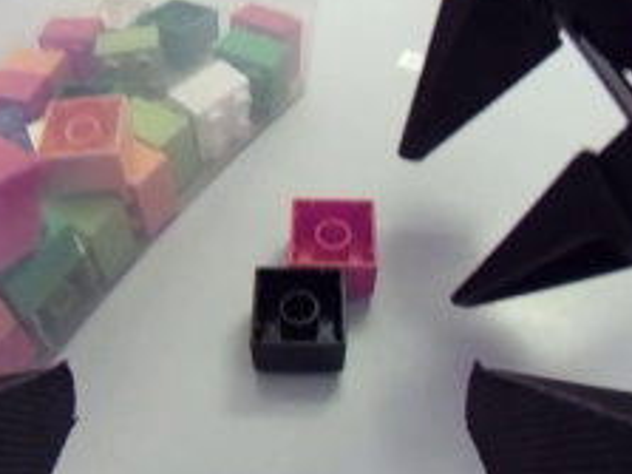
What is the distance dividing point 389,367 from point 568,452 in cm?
14.7

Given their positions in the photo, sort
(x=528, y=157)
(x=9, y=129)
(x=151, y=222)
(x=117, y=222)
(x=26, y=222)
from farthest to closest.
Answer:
(x=528, y=157) → (x=151, y=222) → (x=117, y=222) → (x=26, y=222) → (x=9, y=129)

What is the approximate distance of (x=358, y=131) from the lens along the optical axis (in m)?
0.304

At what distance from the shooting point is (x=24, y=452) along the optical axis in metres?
0.087

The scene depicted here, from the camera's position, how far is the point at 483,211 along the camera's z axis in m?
0.273

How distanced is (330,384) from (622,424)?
6.28 inches

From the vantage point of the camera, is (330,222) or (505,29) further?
(330,222)

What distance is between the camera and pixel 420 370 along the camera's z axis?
22.7 cm

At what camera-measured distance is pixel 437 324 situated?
238mm

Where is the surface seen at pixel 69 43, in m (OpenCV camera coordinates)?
(-0.065, -0.051, 0.156)

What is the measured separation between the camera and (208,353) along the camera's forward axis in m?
0.230

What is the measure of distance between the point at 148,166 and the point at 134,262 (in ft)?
0.148

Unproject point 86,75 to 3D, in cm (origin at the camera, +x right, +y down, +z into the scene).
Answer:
(-6.5, -4.6, 17.2)

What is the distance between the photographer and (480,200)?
0.911 ft

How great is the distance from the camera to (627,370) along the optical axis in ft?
0.738

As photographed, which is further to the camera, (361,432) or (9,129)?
(361,432)

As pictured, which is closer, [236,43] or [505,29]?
[505,29]

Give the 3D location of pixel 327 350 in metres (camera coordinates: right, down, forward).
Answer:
(0.004, 0.037, 0.209)

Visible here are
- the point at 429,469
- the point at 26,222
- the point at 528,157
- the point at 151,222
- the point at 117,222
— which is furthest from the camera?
the point at 528,157

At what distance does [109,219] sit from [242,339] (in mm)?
65

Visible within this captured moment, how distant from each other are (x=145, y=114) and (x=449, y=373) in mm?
141

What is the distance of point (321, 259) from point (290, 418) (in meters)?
0.060

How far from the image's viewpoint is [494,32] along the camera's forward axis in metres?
0.216
